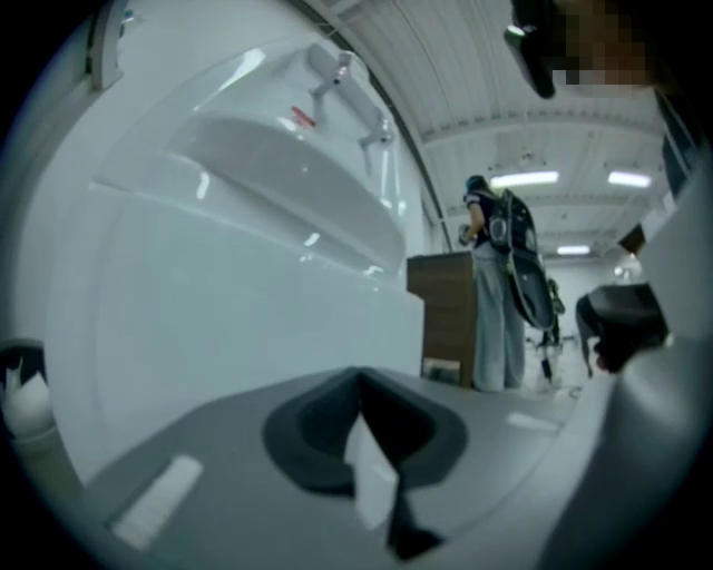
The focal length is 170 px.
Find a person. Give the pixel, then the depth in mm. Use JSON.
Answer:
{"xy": [495, 278], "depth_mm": 843}

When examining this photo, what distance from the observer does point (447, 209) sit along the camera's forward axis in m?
3.305

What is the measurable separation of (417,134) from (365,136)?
2.347 meters

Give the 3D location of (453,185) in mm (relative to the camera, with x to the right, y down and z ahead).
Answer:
(1790, -1875, 2610)

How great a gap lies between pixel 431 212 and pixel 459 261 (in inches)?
112.81

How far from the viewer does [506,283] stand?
0.828 meters

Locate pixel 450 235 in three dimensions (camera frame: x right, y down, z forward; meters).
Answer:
(2.390, -1.297, 3.919)

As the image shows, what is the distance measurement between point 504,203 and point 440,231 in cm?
315.6

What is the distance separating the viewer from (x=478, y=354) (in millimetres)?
795

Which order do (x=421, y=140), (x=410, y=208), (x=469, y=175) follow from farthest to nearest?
1. (x=469, y=175)
2. (x=421, y=140)
3. (x=410, y=208)

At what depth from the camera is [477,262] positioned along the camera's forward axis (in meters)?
0.941

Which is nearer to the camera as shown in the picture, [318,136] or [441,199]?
[318,136]

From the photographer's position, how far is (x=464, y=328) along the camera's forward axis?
28.61 inches

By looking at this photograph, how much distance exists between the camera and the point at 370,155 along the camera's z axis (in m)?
0.250

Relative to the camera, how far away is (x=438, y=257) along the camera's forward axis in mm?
861

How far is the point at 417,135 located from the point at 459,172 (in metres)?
1.145

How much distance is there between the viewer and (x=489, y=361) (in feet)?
2.453

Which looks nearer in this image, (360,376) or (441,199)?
(360,376)

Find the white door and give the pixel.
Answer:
[222, 333]
